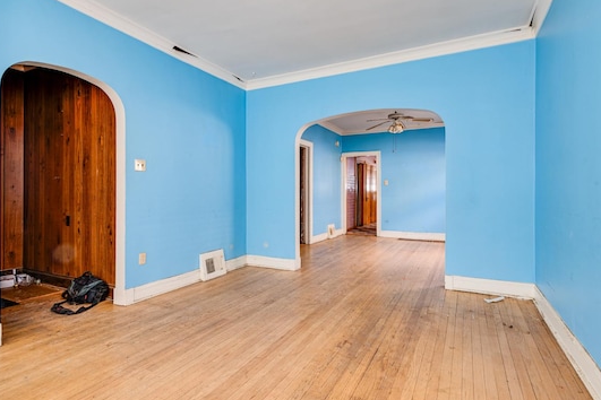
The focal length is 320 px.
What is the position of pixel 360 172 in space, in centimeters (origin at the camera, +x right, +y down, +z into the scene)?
(199, -92, 1036)

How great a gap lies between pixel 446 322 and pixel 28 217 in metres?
5.23

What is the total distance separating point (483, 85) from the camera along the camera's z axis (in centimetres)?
355

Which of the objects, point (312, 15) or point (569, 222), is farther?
point (312, 15)

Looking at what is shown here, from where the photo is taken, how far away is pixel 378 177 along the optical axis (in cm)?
838

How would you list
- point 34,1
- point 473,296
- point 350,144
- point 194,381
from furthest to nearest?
point 350,144
point 473,296
point 34,1
point 194,381

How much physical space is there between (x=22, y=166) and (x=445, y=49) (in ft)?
18.6

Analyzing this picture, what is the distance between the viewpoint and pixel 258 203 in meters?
5.05

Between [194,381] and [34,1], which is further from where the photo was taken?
[34,1]

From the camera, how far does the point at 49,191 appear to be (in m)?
4.07

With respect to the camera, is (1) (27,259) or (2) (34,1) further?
(1) (27,259)

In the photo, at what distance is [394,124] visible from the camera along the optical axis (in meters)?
6.37

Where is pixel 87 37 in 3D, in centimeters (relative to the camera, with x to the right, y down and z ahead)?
(-197, -151, 299)

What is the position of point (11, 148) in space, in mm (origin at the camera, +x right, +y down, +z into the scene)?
(-3797, -682, 4301)

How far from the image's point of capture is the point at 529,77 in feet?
10.9

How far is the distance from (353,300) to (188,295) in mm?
1863

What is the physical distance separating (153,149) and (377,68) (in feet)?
9.69

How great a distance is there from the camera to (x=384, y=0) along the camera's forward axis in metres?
2.84

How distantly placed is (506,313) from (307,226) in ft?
15.0

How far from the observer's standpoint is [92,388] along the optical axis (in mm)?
1933

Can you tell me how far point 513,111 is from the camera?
11.2ft

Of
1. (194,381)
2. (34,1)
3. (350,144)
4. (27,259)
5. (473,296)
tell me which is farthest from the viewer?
(350,144)

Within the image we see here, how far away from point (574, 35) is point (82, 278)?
4961mm
